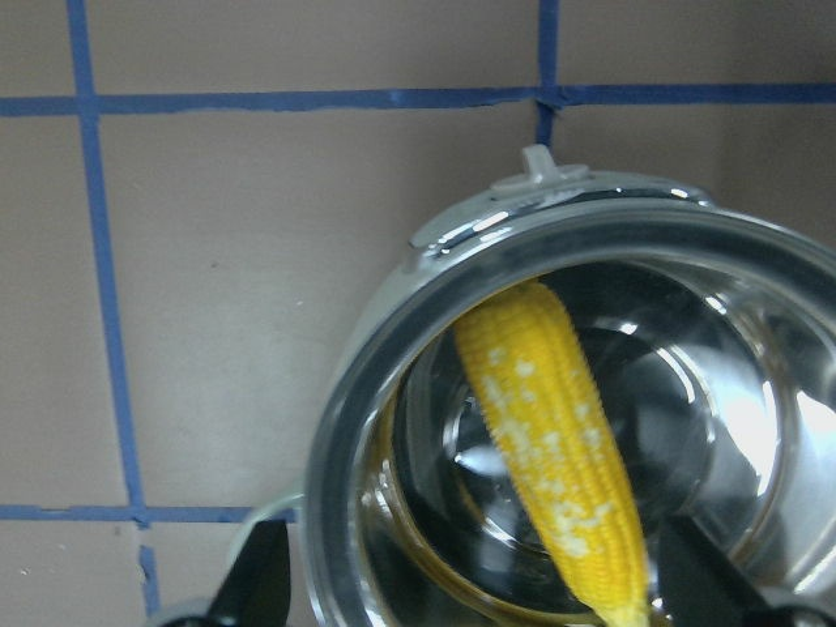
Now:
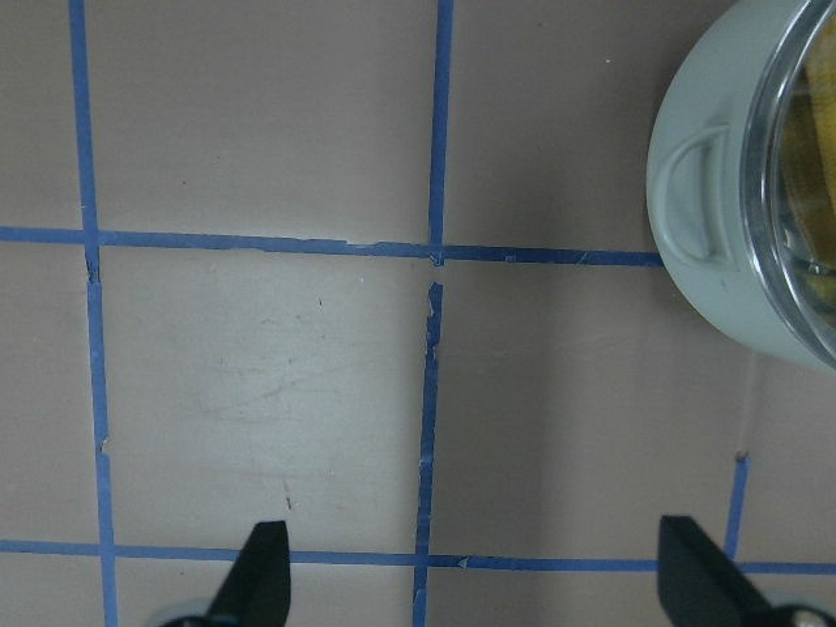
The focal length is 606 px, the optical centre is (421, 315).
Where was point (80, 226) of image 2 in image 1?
out of view
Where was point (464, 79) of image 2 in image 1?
[136, 328]
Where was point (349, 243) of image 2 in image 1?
[38, 507]
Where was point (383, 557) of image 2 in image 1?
out of view
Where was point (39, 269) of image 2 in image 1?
out of view
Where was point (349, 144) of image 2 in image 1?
[21, 403]
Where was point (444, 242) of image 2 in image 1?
[142, 502]
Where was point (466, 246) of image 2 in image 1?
[167, 506]
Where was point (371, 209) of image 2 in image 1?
[56, 471]
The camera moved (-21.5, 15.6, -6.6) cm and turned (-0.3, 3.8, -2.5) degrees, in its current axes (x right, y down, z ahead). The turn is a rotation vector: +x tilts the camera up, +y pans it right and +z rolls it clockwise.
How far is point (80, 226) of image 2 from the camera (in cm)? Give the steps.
Match in image 1: out of view, so can't triangulate
Depth by eye ≈ 41.6 cm
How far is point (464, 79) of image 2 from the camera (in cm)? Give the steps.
Match in image 1: (136, 328)
Lens distortion: small
Corrected for the turn = (136, 328) rotated by (0.3, -3.8, 2.5) degrees = (85, 311)
Shift in x = 85 − 464 = -379 px
Pixels from centre = 85 − 421 = -336 px
Depth = (focal length × move right − pixels from centre × move ahead) ÷ shift = (606 × (-21.5) − (-336) × (-6.6)) ÷ (-379) = (-13029 − 2217.6) ÷ (-379) = -15246.6 ÷ (-379) = 40.2 cm
